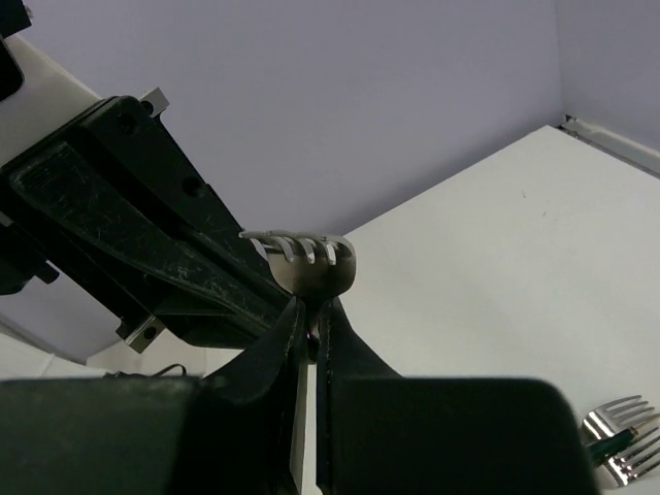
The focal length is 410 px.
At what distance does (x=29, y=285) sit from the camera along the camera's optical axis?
68.6 centimetres

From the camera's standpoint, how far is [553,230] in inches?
21.11

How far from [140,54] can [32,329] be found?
541 mm

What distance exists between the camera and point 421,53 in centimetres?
61.2

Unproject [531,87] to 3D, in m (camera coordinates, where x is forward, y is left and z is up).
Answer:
(0.685, -0.339, 0.277)

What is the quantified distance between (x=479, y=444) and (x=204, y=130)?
0.64m

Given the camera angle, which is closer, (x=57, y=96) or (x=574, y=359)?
(x=57, y=96)

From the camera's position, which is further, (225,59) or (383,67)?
(383,67)

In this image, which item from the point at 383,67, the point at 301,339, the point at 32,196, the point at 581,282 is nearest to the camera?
the point at 301,339

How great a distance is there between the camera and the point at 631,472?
331 millimetres

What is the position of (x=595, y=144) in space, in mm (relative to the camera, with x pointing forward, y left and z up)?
(636, -416, 166)

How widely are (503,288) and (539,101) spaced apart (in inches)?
15.45

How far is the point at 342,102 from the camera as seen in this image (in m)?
0.63

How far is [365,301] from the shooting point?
1.952 ft

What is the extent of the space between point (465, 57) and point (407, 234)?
291 millimetres

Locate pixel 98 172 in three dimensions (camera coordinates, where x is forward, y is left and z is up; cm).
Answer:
(15.3, 8.8, 2.9)

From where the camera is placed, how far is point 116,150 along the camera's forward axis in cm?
15.0

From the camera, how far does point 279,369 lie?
0.265ft

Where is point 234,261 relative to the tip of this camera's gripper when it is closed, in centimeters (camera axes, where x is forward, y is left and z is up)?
(0.8, 3.2, 1.5)

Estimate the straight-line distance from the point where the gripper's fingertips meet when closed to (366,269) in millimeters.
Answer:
495

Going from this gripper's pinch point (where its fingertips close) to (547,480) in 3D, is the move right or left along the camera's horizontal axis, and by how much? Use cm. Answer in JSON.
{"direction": "right", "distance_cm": 2.1}

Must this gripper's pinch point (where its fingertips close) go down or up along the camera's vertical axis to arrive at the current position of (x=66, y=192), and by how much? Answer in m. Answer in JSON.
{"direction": "up", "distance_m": 0.040}

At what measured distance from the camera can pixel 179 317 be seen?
188 millimetres

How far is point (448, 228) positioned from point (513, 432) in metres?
0.62

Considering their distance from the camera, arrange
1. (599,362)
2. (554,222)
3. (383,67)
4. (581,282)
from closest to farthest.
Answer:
1. (599,362)
2. (581,282)
3. (554,222)
4. (383,67)

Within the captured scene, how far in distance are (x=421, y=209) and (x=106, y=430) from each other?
0.68 m

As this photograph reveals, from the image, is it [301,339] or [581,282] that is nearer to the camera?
[301,339]
